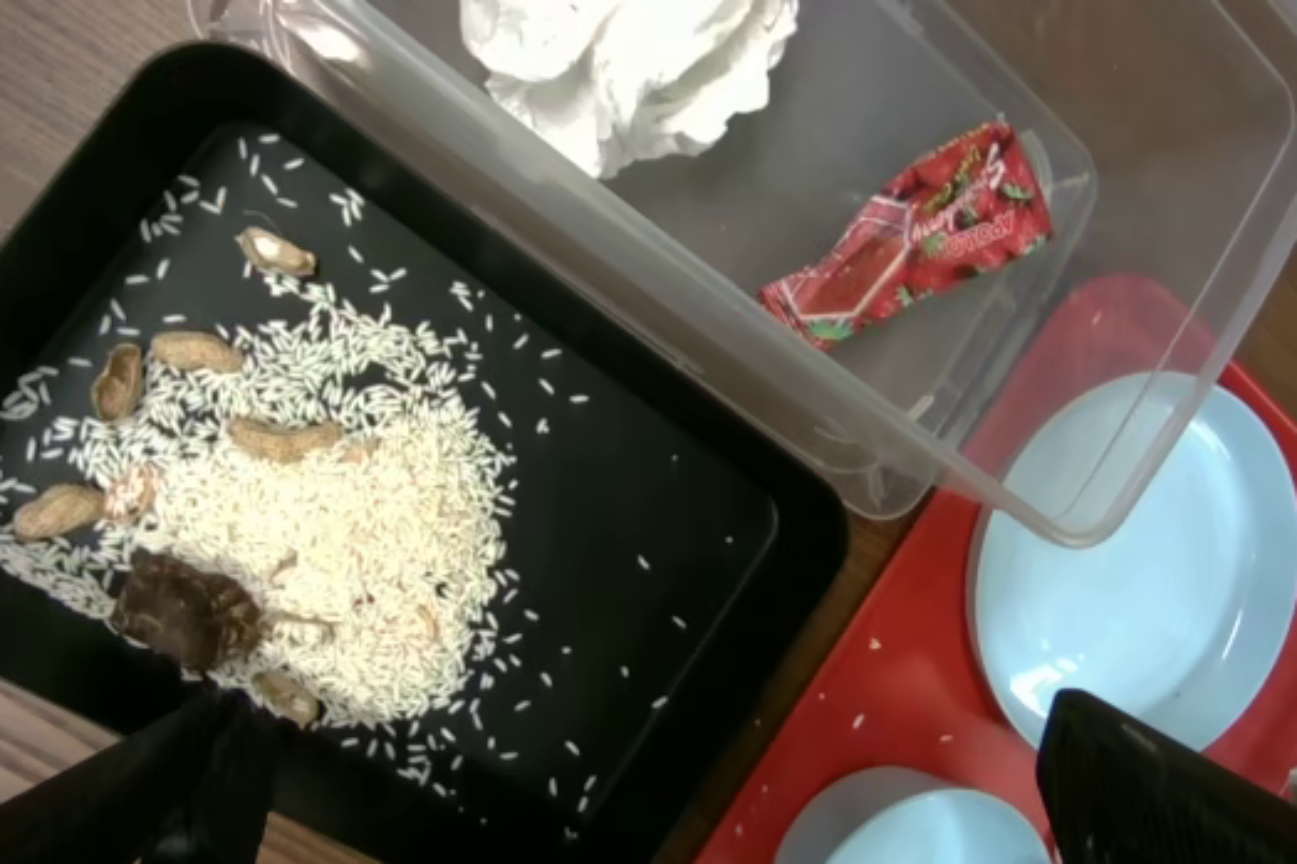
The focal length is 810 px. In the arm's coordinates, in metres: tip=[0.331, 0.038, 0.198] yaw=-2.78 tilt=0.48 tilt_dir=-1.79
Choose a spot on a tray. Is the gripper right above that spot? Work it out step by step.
Tray: pixel (659, 491)
Going straight down, the gripper lands at: (497, 507)
Offset right in the picture ≈ 0.063 m
Offset up in the picture ≈ 0.005 m
Picture right, in the arm's axes = (cos(yaw), sin(yaw)) = (cos(-2.78), sin(-2.78)) = (-0.935, -0.354)
Picture up, in the arm's axes = (-sin(yaw), cos(yaw)) = (0.354, -0.935)
Move = offset right × picture right + offset up × picture up = 0.063 × (-0.935, -0.354) + 0.005 × (0.354, -0.935) = (-0.057, -0.027) m
Goal = tip + move = (0.331, 0.038) + (-0.057, -0.027) = (0.274, 0.011) m
Distance to move = √((-0.057)² + (-0.027)²) = 0.063 m
Lined up (within 0.02 m)? 0.063 ≥ 0.02, so no
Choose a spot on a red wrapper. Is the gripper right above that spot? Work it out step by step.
Red wrapper: pixel (956, 219)
Going straight down, the gripper lands at: (497, 507)
Offset right in the picture ≈ 0.179 m
Offset up in the picture ≈ 0.113 m
Picture right, in the arm's axes = (cos(yaw), sin(yaw)) = (cos(-2.78), sin(-2.78)) = (-0.935, -0.354)
Picture up, in the arm's axes = (-sin(yaw), cos(yaw)) = (0.354, -0.935)
Move = offset right × picture right + offset up × picture up = 0.179 × (-0.935, -0.354) + 0.113 × (0.354, -0.935) = (-0.127, -0.169) m
Goal = tip + move = (0.331, 0.038) + (-0.127, -0.169) = (0.204, -0.131) m
Distance to move = √((-0.127)² + (-0.169)²) = 0.211 m
Lined up (within 0.02 m)? 0.211 ≥ 0.02, so no
